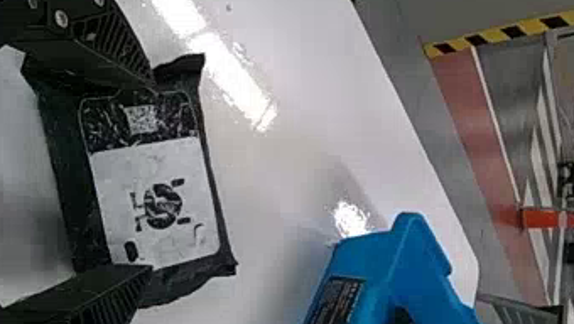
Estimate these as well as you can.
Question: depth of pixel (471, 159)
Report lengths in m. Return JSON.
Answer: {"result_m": 3.124}

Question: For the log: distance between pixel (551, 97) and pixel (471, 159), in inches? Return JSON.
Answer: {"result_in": 172.3}

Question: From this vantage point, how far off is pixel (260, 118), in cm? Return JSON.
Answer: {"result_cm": 27.9}

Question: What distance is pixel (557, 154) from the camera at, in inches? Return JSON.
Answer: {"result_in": 261.3}

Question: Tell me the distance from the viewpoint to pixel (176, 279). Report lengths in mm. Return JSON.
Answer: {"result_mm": 188}

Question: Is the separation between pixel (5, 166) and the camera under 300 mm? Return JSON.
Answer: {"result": true}

